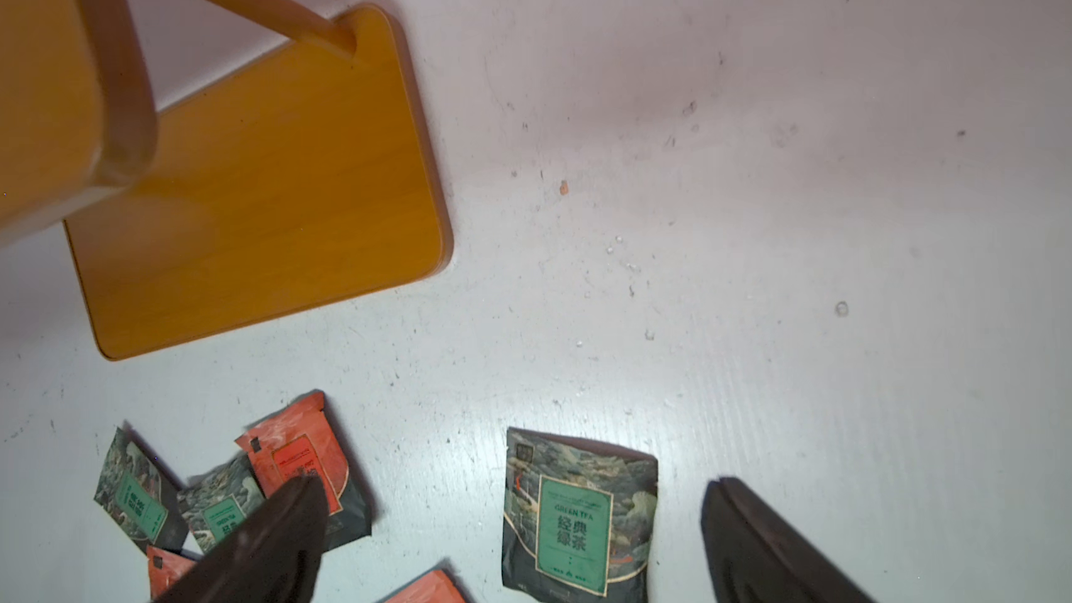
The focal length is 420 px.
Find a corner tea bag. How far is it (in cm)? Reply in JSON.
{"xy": [581, 500], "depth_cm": 21.9}
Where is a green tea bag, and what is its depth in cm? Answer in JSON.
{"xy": [221, 500], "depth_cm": 28.9}
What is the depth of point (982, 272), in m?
0.161
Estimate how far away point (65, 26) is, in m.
0.091
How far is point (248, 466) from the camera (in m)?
0.285
